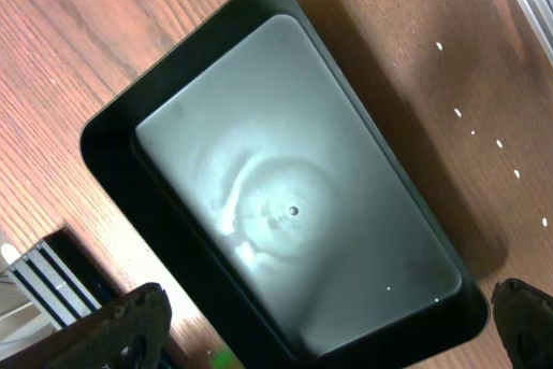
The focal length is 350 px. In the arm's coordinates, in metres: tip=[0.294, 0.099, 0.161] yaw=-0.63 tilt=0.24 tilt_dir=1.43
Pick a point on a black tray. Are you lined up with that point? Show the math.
Black tray: pixel (381, 331)
Where the gripper would land: (353, 167)
Error right in the picture ≈ 0.027 m
Error up in the picture ≈ -0.139 m
Picture right, in the arm's axes = (cos(yaw), sin(yaw)) = (cos(-0.63), sin(-0.63)) = (0.808, -0.589)
Picture up, in the arm's axes = (-sin(yaw), cos(yaw)) = (0.589, 0.808)
Move = error right × picture right + error up × picture up = 0.027 × (0.808, -0.589) + (-0.139) × (0.589, 0.808) = (-0.060, -0.128) m
Goal = tip + move = (0.294, 0.099) + (-0.060, -0.128) = (0.234, -0.029) m
Length of the move = √((-0.060)² + (-0.128)²) = 0.141 m
Lined up (within 0.02 m)? 0.141 ≥ 0.02, so no
